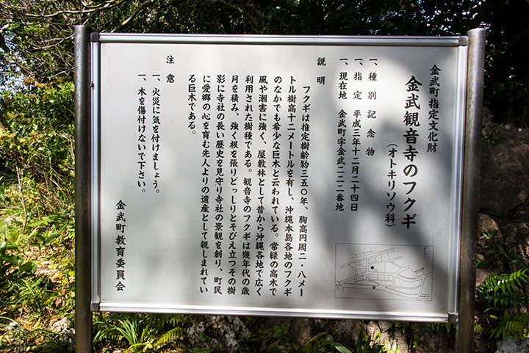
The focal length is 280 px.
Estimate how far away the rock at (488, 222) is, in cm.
306.8
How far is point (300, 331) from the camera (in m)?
2.992
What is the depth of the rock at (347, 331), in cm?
295.1
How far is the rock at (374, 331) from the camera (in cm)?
289.3
